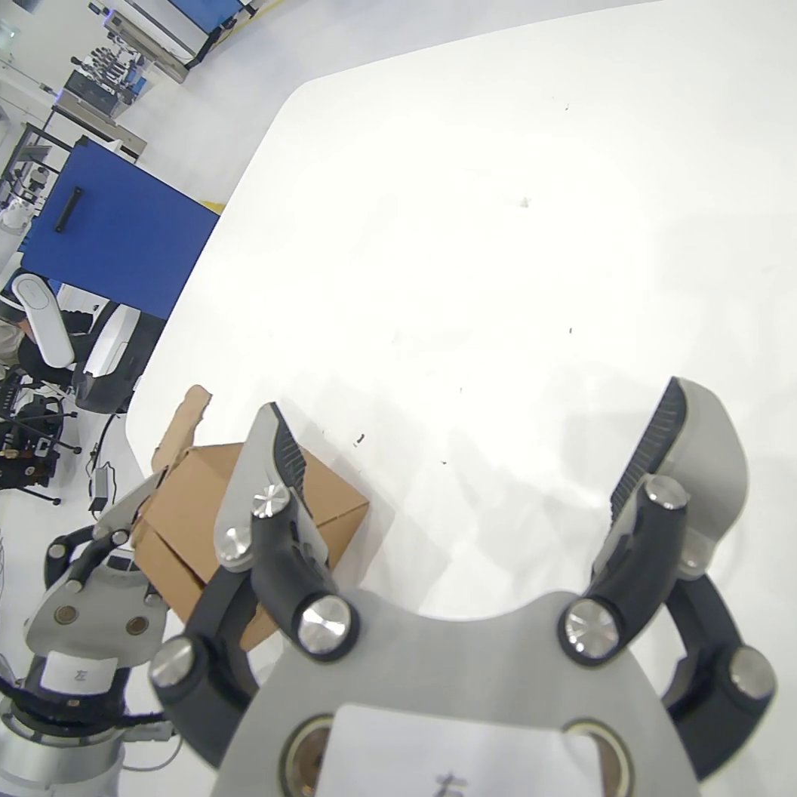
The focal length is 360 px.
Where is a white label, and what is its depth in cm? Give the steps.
Pixel: (377, 751)
Endpoints: (326, 750), (597, 750)
Span in pixels = 597 - 326 = 271 px
Actual span ~ 3.5 cm
Distance = focal length * actual span / span in pixels = 360 * 3.5 / 271 = 4.6 cm
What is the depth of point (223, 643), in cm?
6.9
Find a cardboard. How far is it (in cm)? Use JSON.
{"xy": [173, 535], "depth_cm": 17.8}
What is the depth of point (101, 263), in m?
1.01
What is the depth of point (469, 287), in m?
0.26
